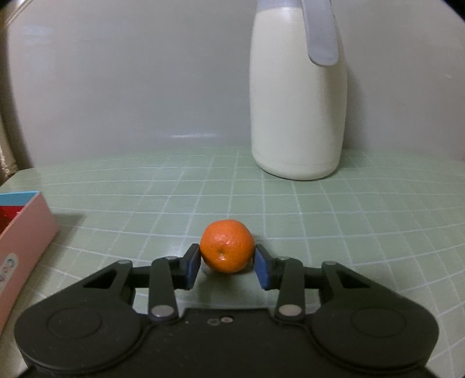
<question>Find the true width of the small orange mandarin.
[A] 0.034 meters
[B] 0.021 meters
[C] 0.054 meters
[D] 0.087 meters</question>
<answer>[A]</answer>
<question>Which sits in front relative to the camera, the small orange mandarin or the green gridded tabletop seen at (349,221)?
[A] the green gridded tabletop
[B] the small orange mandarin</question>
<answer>[B]</answer>
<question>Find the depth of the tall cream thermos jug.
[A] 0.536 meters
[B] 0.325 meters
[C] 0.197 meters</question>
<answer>[C]</answer>
